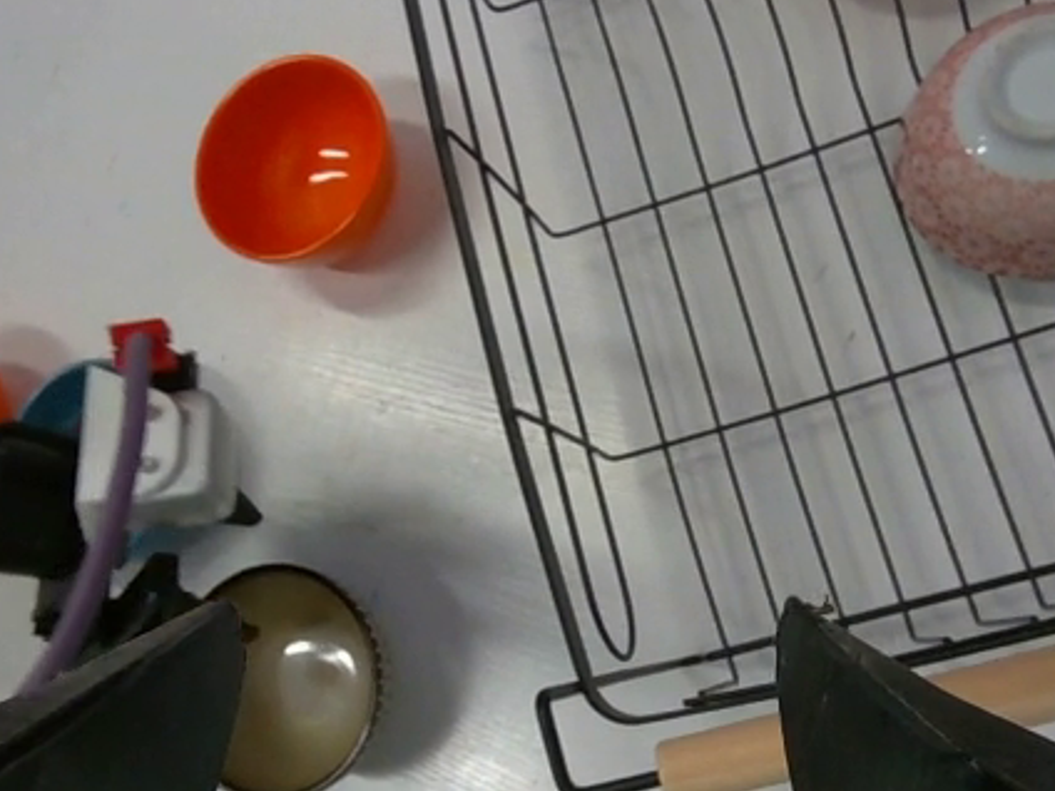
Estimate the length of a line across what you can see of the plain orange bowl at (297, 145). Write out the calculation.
True size ≈ 10.3 cm
Opposite edges: (294, 58), (294, 259)
Size in the image = 259 − 58 = 201 px
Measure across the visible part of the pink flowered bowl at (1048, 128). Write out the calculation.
True size ≈ 10.7 cm
Opposite edges: (1042, 3), (1042, 277)
Size in the image = 277 − 3 = 274 px
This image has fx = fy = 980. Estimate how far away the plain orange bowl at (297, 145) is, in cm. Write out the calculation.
Distance from the camera = focal length × true size ÷ size in the image = 980 × 10.3 ÷ 201 = 50.2 cm
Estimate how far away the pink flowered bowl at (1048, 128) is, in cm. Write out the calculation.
Distance from the camera = focal length × true size ÷ size in the image = 980 × 10.7 ÷ 274 = 38.3 cm
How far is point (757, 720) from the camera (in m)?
0.267
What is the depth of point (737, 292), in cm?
47.4
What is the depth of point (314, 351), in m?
0.545
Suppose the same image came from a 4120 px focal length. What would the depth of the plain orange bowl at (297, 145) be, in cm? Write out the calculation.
Distance from the camera = focal length × true size ÷ size in the image = 4120 × 10.3 ÷ 201 = 211.1 cm
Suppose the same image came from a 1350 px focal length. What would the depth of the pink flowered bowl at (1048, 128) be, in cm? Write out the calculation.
Distance from the camera = focal length × true size ÷ size in the image = 1350 × 10.7 ÷ 274 = 52.7 cm
